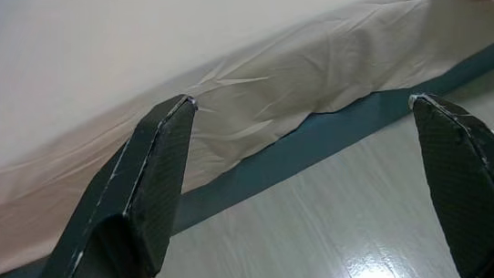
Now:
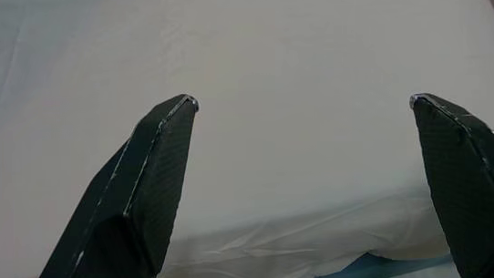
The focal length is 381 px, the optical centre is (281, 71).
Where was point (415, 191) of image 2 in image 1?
[327, 19]
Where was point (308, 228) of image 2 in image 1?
[259, 56]
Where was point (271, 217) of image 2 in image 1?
[231, 53]
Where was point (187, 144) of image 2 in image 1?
on the gripper
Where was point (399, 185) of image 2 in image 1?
[316, 17]
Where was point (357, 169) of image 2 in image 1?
[286, 15]
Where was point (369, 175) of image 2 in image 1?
[295, 16]
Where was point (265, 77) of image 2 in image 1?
out of view
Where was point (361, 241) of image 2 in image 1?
[299, 65]
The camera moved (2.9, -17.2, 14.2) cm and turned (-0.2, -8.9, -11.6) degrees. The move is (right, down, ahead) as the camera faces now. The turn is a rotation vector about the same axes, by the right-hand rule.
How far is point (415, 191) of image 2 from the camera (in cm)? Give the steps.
Match in image 1: (327, 19)
Lens distortion: small
Corrected for the turn = (327, 19) rotated by (0.2, 8.9, 11.6) degrees = (398, 33)
Disparity in y = 33 − 191 = -158 px
Pixels from centre = 33 − 71 = -38 px
Depth = (focal length × move down − pixels from centre × move ahead) / disparity = (381 × (-17.2) − (-38) × 14.2) / (-158) = (-6553.2 − (-539.6)) / (-158) = -6013.6 / (-158) = 38.1 cm
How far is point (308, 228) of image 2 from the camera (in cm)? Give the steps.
Match in image 1: (259, 56)
Lens distortion: small
Corrected for the turn = (259, 56) rotated by (0.2, 8.9, 11.6) degrees = (322, 56)
Disparity in y = 56 − 228 = -172 px
Pixels from centre = 56 − 71 = -15 px
Depth = (focal length × move down − pixels from centre × move ahead) / disparity = (381 × (-17.2) − (-15) × 14.2) / (-172) = (-6553.2 − (-213)) / (-172) = -6340.2 / (-172) = 36.9 cm
